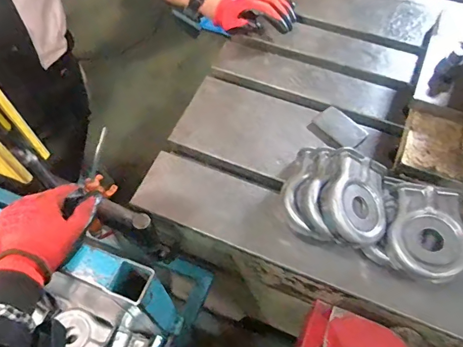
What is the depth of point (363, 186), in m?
0.512
